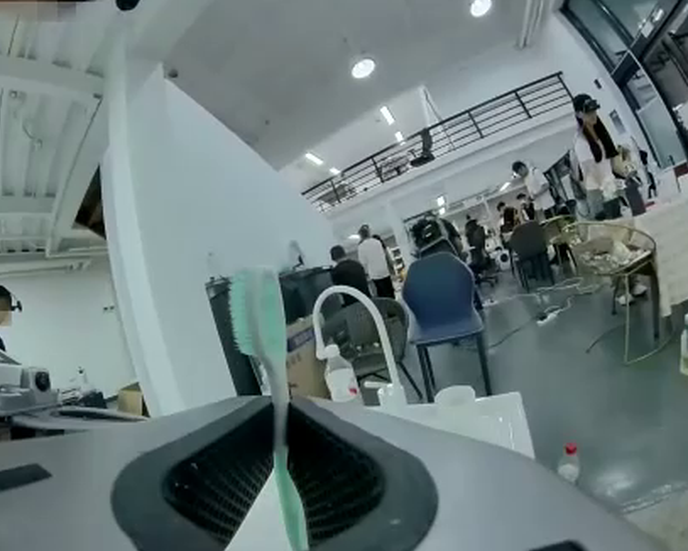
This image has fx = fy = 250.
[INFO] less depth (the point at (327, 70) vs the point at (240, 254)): the point at (240, 254)
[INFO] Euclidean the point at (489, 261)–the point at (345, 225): 12 ft
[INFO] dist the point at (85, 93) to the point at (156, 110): 2 ft
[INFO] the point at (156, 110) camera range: 3 ft
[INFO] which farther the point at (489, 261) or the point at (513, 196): the point at (513, 196)
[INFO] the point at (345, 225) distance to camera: 22 ft
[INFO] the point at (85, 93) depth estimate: 3 ft
